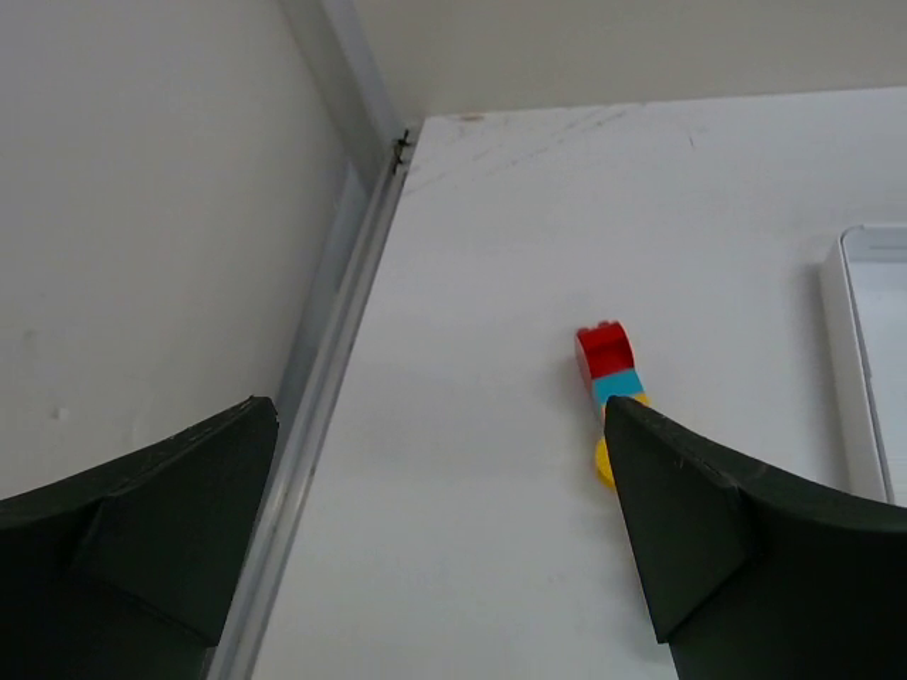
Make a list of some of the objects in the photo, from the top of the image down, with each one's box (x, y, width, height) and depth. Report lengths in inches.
white plastic tray: [822, 227, 85, 279], 16.8 in
colorful toy block: [575, 322, 74, 165], 15.2 in

